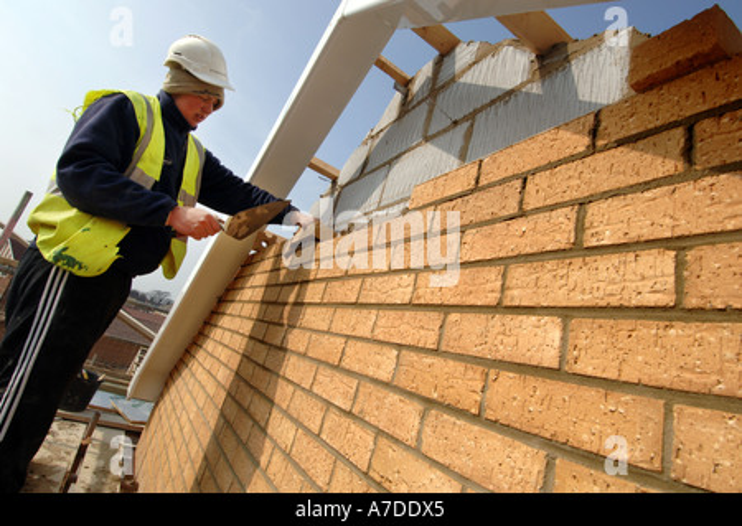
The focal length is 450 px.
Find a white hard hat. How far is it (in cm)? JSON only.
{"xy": [200, 60], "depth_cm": 148.9}
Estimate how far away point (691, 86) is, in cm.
62.9
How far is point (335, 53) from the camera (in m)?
1.44
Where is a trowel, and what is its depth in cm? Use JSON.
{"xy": [253, 220], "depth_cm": 152.9}
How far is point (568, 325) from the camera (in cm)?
64.0
